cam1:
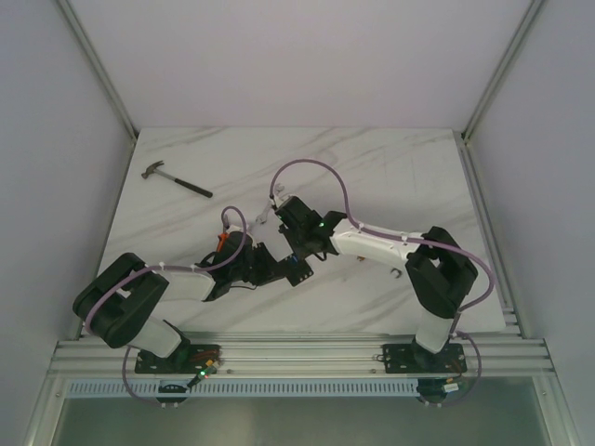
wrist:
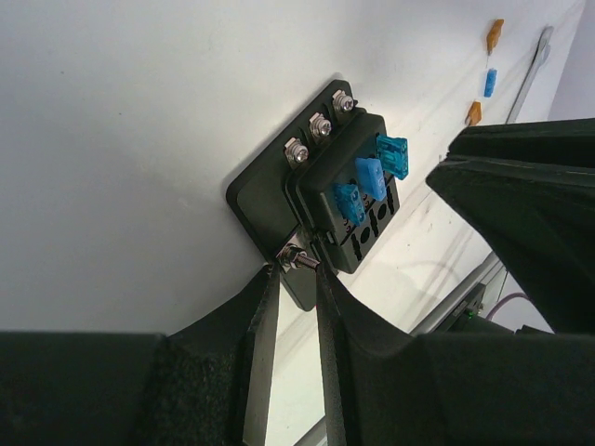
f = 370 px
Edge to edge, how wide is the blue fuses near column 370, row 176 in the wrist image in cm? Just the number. 1.0
